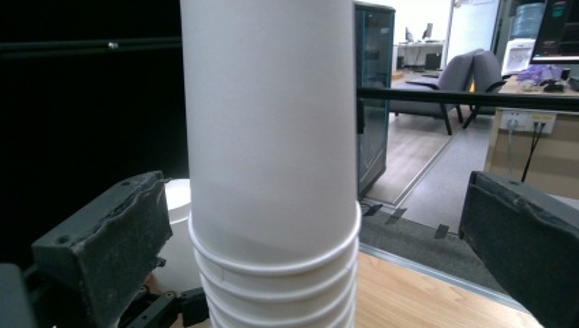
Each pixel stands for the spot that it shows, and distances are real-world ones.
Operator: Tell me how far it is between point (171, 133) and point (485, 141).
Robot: 282.8 centimetres.
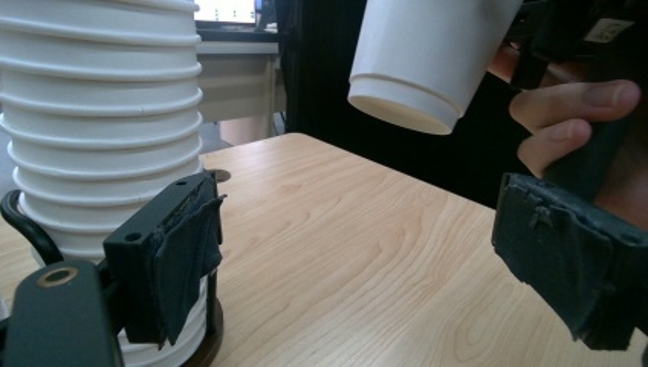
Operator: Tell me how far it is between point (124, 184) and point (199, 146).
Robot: 4.6 centimetres.
